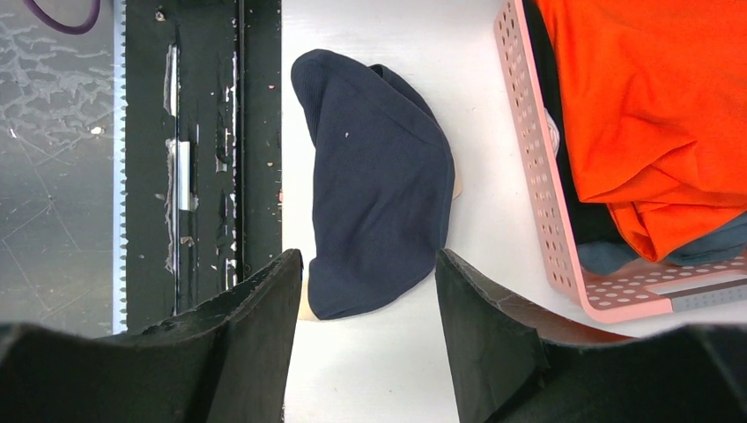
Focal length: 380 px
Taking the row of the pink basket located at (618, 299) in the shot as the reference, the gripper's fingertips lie above it.
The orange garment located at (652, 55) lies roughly 0.27m from the fingertips.
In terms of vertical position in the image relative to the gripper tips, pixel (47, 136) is further up.
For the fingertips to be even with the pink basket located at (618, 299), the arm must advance 0.05m.
